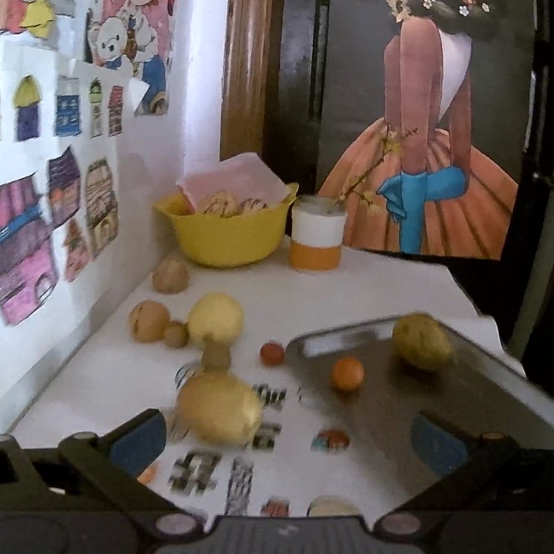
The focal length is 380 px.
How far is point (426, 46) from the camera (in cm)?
71.2
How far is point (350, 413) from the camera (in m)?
0.308
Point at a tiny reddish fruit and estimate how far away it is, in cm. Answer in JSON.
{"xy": [346, 375], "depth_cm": 32.8}
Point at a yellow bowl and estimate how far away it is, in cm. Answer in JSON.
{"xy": [208, 240], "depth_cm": 51.2}
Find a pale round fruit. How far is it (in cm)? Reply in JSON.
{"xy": [220, 408], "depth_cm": 24.7}
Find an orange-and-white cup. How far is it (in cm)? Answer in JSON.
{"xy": [317, 231], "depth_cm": 53.8}
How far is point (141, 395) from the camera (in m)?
0.311
